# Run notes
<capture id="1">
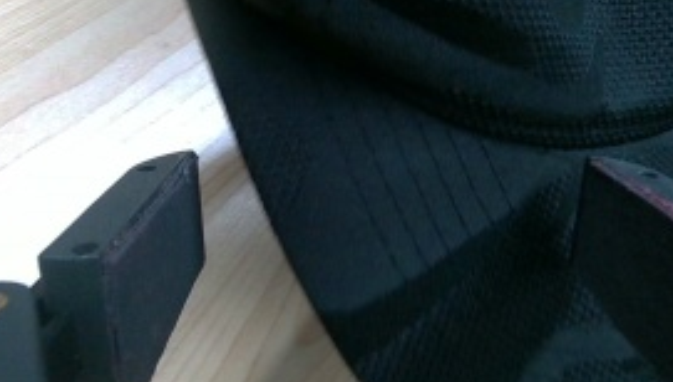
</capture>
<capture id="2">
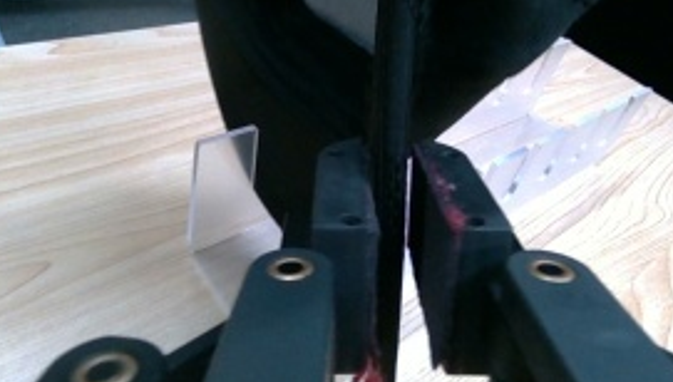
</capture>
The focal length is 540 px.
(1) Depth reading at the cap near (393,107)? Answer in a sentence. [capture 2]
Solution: Along the camera's viewing axis, the cap near (393,107) is 0.09 metres out.
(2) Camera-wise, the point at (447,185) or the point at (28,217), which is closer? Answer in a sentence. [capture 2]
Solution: Depth-wise, of the point at (447,185) and the point at (28,217), the nearer is the point at (447,185).
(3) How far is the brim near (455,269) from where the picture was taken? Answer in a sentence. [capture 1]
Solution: The camera is separated from the brim near (455,269) by 0.13 metres.
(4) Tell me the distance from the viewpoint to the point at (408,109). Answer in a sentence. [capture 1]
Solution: The point at (408,109) appears at a camera distance of 0.12 metres.
